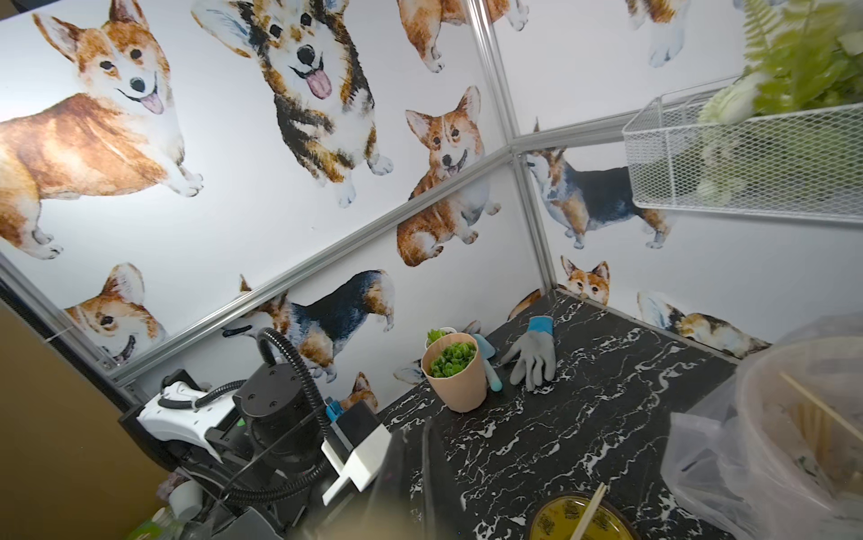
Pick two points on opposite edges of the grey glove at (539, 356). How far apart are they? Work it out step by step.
Real size ≈ 11.0 cm
Endpoints: (517, 340), (555, 368)
Size in pixels = √((555 − 517)² + (368 − 340)²) = 47 px
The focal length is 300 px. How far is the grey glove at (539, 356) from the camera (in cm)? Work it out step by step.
Depth = focal length × real size ÷ size in pixels = 300 × 11.0 ÷ 47 = 70.2 cm
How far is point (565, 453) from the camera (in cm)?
53.3
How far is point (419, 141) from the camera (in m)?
0.73
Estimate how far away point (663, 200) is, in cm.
41.7
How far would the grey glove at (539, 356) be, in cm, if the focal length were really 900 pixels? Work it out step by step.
Depth = focal length × real size ÷ size in pixels = 900 × 11.0 ÷ 47 = 210.6 cm
